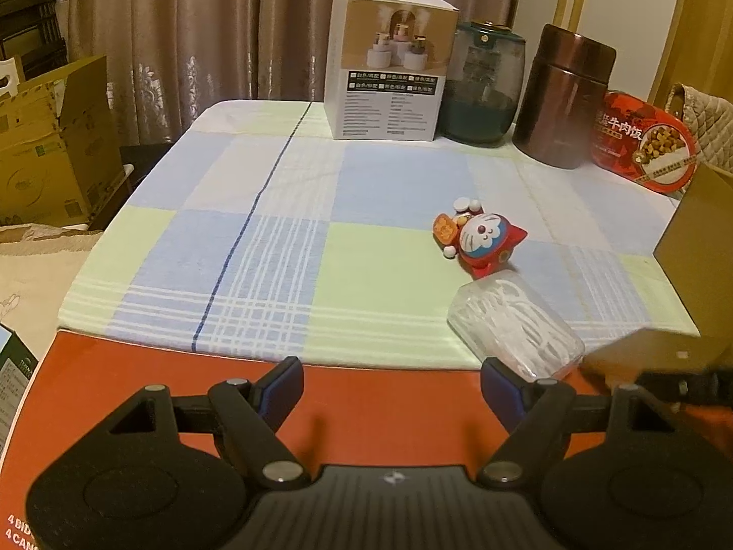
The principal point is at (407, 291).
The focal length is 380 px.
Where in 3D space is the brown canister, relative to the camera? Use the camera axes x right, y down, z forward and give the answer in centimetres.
(22.9, -24.8, 41.5)
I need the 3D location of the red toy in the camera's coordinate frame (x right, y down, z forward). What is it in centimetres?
(6.7, -2.5, 27.8)
